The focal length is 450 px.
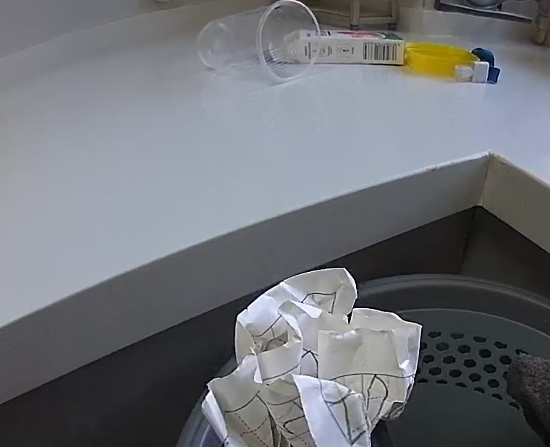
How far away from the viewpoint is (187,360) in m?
0.202

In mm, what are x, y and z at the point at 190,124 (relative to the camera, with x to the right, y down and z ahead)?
(-54, -66, 280)

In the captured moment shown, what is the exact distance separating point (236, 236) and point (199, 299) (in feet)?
0.103

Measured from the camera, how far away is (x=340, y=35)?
0.403 metres

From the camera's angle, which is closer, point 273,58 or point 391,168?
point 391,168

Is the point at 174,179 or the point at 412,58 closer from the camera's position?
the point at 174,179

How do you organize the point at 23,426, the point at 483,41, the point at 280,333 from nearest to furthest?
the point at 280,333 < the point at 23,426 < the point at 483,41

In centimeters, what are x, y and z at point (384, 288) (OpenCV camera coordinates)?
(6.0, 3.5, 23.6)

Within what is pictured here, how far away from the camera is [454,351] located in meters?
0.255

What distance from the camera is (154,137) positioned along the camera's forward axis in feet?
0.872

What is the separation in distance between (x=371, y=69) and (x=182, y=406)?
0.325 m

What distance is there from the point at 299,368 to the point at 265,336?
0.011 meters

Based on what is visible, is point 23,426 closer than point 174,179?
Yes

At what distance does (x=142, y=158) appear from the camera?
0.790 feet

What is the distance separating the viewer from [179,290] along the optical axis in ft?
0.573

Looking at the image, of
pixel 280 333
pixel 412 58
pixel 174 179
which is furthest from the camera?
pixel 412 58

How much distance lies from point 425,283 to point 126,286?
0.524 feet

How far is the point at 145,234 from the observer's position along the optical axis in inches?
6.98

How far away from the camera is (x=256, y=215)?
0.599 feet

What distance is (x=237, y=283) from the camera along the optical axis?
18.9 cm

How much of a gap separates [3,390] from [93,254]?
6.9 cm

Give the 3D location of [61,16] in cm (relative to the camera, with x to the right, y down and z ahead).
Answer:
(-32.0, -33.0, 56.7)

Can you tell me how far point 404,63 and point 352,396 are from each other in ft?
1.280
